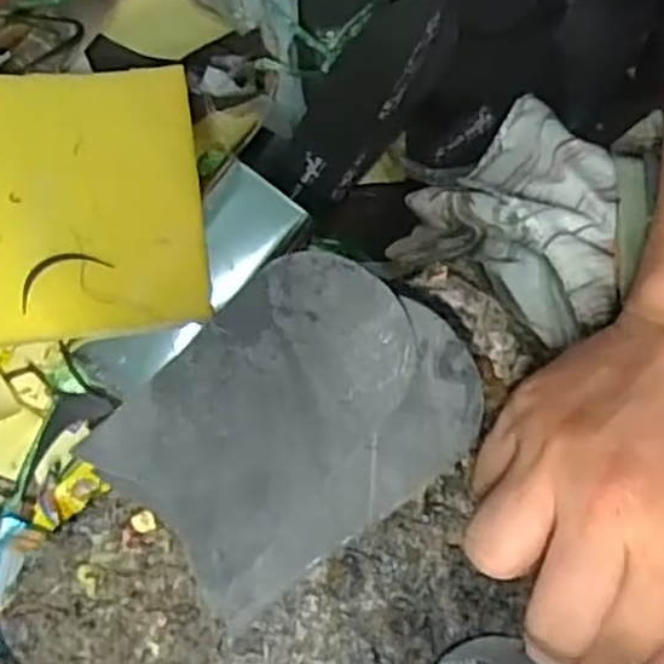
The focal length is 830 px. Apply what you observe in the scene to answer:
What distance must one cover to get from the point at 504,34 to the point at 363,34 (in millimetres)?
145

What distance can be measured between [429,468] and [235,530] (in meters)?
0.08

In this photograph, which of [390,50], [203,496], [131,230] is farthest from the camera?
[390,50]

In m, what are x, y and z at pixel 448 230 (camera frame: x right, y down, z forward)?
(0.059, -0.052, 0.424)

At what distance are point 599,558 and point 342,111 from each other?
0.62 meters

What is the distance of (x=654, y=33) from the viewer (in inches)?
35.30

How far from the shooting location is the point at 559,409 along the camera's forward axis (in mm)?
284

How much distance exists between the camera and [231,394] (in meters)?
0.32

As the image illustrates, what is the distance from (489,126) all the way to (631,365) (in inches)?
24.49

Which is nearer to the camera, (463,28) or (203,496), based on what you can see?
(203,496)

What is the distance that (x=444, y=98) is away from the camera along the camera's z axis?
0.85 m

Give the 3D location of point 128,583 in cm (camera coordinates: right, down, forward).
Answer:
(-8.3, 10.2, 34.1)

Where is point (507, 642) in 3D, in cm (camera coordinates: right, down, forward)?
(6.5, 11.5, 32.5)

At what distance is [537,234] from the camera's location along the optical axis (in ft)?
1.17

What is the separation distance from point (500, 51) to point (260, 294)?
1.997 feet

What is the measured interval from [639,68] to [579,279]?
69.5 cm

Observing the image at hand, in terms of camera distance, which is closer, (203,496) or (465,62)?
(203,496)

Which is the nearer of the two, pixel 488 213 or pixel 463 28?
pixel 488 213

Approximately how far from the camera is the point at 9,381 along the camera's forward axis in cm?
81.0

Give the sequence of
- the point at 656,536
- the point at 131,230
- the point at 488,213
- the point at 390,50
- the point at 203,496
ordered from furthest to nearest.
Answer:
the point at 390,50 > the point at 131,230 > the point at 488,213 > the point at 203,496 > the point at 656,536

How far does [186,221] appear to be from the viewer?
2.239 ft

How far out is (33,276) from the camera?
2.173ft

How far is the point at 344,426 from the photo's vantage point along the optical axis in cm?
31.8
